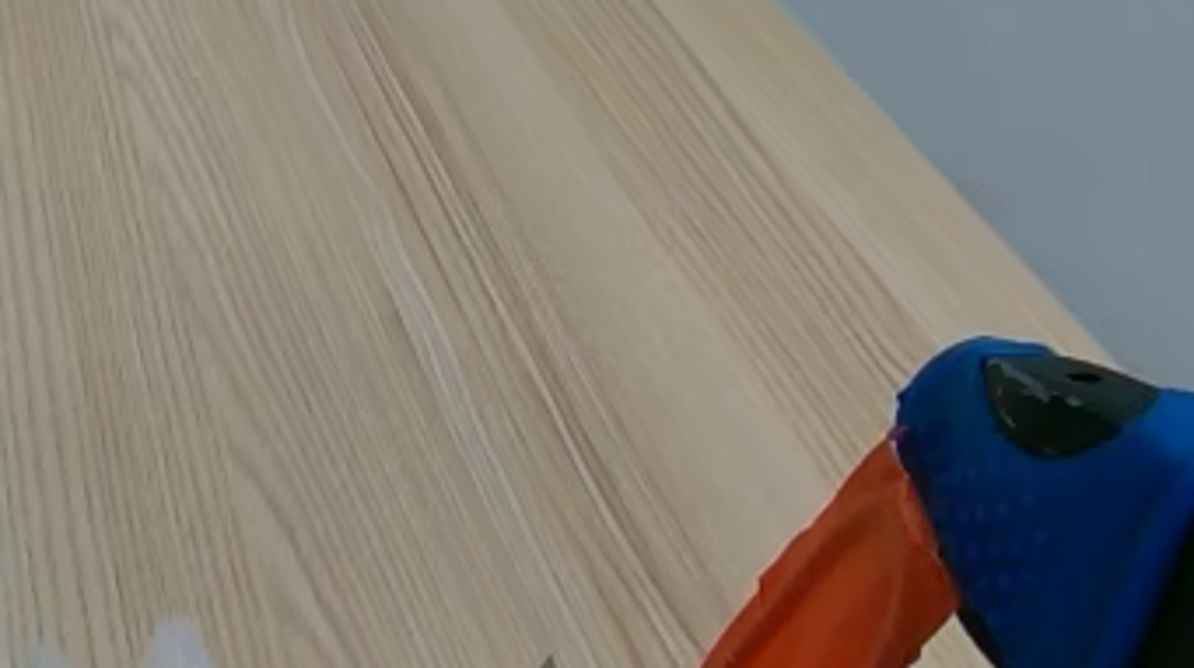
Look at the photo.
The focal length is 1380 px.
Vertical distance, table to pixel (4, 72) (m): 0.000
